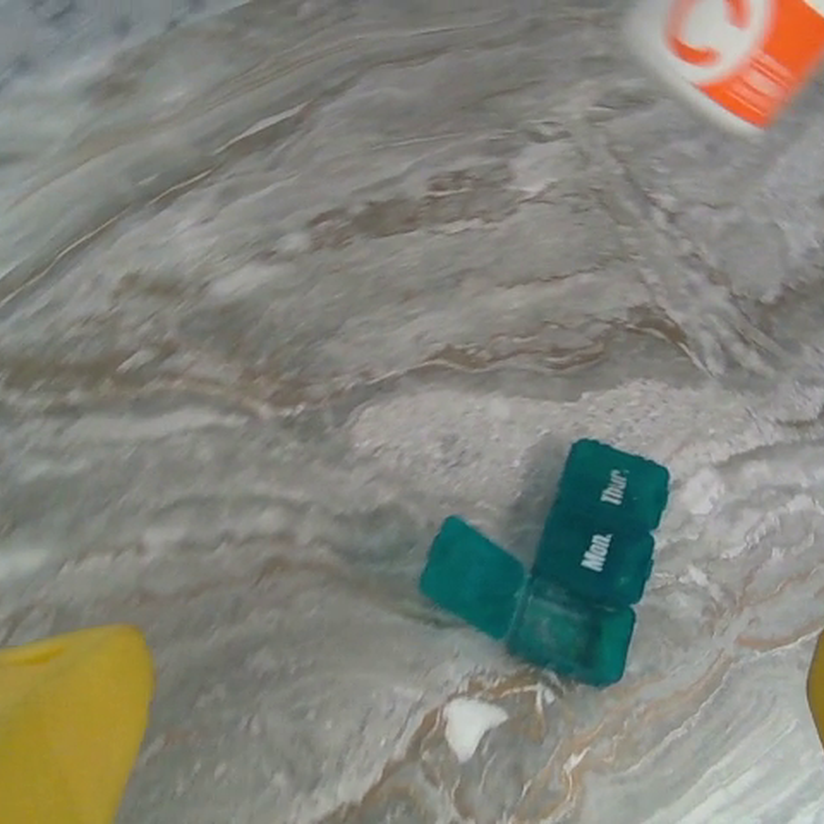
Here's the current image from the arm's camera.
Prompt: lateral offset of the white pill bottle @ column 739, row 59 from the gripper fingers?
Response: 57 millimeters right

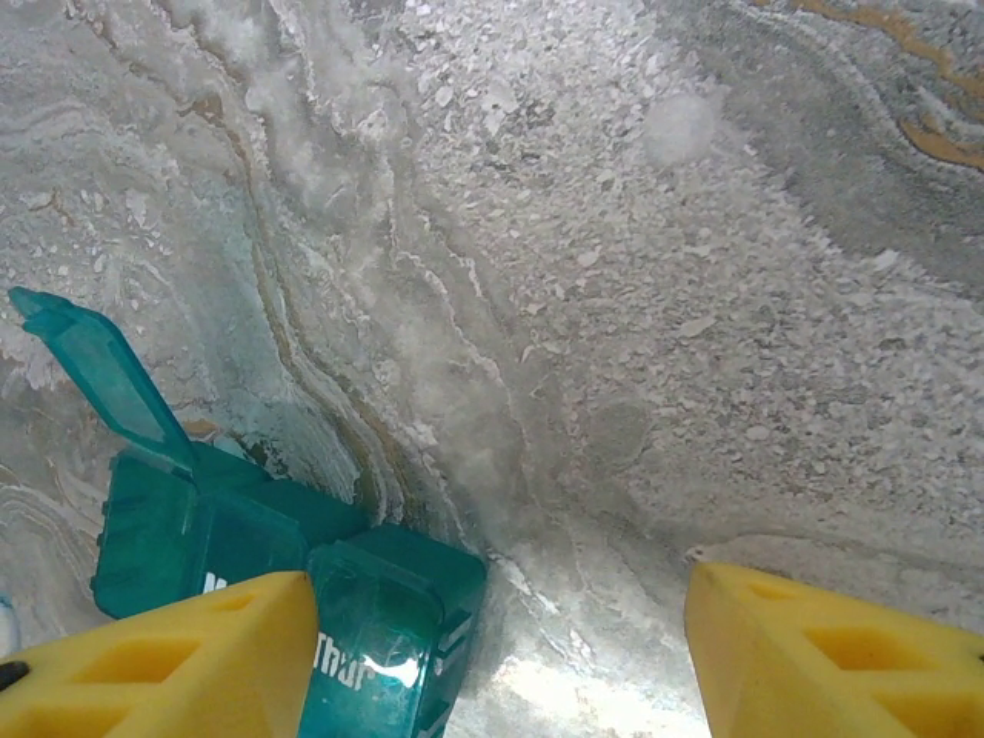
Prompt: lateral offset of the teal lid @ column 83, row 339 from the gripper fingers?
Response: 70 millimeters left

